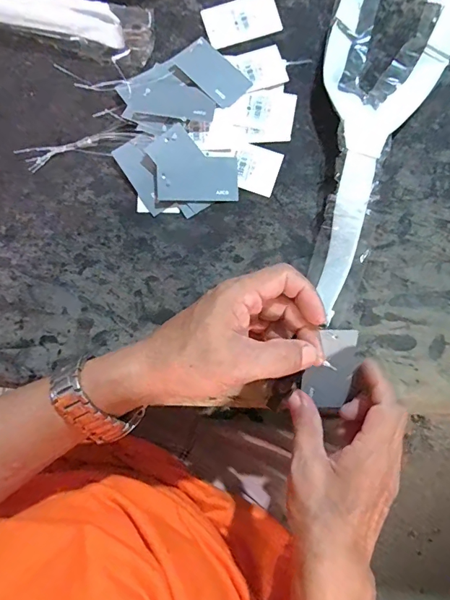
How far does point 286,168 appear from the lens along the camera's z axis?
1.231 feet

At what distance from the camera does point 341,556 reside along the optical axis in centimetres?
27.3

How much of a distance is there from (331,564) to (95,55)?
476 mm

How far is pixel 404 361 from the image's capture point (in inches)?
13.35

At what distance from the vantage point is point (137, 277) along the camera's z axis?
0.36 m

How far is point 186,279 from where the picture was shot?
1.186 ft

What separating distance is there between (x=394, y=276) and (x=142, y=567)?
0.30 metres

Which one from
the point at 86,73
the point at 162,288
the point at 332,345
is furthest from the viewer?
the point at 86,73

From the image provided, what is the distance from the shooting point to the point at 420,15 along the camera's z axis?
394 mm

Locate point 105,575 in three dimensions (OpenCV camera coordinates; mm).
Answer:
(-79, 181, 272)

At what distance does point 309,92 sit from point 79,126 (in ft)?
0.72

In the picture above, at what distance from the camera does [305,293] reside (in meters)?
0.28

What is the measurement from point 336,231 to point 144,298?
17.6 centimetres

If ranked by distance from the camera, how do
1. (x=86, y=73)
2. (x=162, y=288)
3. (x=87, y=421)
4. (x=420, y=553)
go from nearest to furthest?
(x=87, y=421) → (x=162, y=288) → (x=86, y=73) → (x=420, y=553)

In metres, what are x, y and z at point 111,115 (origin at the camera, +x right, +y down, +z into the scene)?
(-0.107, -0.175, 0.387)

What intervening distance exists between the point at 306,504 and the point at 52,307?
0.844 feet

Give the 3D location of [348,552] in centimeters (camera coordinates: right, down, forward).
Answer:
(8.3, 16.9, 27.4)

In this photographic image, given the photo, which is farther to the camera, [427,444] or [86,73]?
[427,444]

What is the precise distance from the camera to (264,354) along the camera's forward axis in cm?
26.6

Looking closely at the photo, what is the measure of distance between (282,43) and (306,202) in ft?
0.53

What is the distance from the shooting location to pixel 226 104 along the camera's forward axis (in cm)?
37.9

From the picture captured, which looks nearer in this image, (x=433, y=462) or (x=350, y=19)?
(x=350, y=19)

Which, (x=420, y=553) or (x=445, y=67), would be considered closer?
(x=445, y=67)
